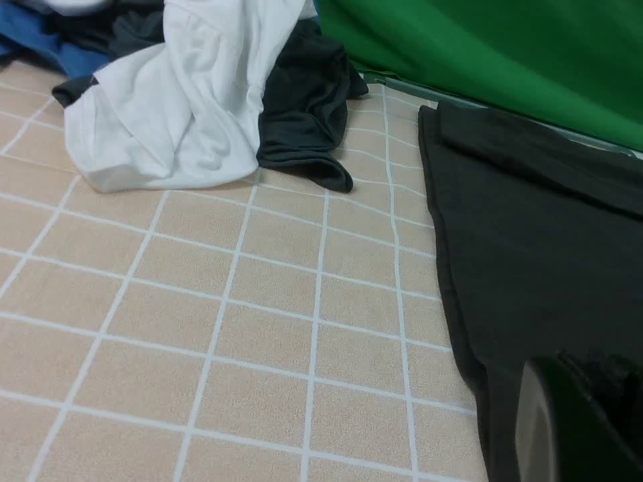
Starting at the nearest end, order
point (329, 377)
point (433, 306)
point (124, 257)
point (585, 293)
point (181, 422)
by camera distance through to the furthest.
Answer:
point (181, 422) → point (329, 377) → point (124, 257) → point (433, 306) → point (585, 293)

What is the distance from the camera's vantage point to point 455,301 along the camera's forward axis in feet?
1.154

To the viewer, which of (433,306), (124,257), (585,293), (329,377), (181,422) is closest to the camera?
(181,422)

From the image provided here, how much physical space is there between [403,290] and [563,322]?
0.102 metres

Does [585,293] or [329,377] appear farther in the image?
[585,293]

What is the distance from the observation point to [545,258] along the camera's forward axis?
0.417 metres

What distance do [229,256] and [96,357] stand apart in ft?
0.313

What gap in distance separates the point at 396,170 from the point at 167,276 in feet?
0.718

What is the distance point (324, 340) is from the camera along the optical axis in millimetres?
301

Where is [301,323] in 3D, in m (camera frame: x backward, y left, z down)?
(-0.308, 0.010, 0.042)

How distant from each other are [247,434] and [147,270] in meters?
0.106

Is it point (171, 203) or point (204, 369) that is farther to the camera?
point (171, 203)

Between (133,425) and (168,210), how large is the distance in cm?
14.6

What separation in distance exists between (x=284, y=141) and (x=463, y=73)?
25.1 cm

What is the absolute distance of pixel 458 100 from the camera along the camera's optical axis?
61.7 centimetres

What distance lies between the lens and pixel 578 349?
34.6 cm

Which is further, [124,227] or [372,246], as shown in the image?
[372,246]

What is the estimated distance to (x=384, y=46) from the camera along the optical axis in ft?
1.974

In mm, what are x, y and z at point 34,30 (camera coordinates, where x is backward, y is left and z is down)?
(-454, 209, -153)

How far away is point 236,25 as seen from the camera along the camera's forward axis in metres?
0.423

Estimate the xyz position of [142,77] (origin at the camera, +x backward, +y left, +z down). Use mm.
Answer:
(-404, 117, -107)

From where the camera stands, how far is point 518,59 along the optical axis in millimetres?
601

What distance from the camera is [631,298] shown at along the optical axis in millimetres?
403
